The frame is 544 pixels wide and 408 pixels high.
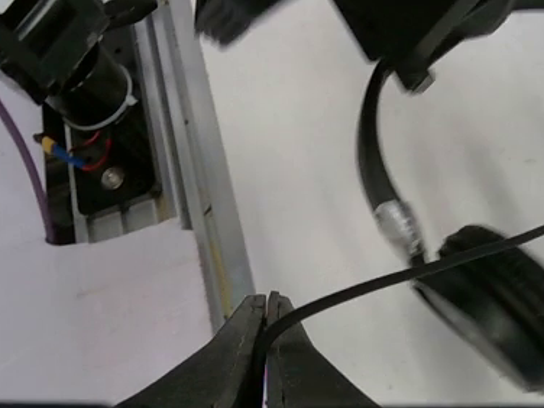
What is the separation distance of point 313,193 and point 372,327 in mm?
107

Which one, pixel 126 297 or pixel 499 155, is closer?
pixel 499 155

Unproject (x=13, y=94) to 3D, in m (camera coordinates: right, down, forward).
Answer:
(-0.242, -0.102, 0.545)

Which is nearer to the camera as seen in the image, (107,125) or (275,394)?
(275,394)

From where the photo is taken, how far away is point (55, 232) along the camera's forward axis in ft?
1.517

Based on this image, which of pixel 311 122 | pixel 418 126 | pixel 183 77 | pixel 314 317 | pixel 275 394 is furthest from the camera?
pixel 183 77

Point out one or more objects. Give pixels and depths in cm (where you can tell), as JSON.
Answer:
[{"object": "cord", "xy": [479, 251]}, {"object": "earcups", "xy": [505, 313], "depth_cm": 19.6}]

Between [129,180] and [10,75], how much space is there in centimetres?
11.2

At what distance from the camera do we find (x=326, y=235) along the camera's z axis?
396mm

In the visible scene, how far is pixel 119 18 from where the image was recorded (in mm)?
459

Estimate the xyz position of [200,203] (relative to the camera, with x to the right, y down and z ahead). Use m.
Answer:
(-0.055, 0.000, 0.444)

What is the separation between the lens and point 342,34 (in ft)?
1.515

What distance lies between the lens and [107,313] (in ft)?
1.375

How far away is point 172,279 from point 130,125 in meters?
0.138

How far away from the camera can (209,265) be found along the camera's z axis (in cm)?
41.7

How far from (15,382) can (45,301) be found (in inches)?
2.49

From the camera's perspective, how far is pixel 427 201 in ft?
1.261

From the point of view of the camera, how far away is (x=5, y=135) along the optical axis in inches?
20.61
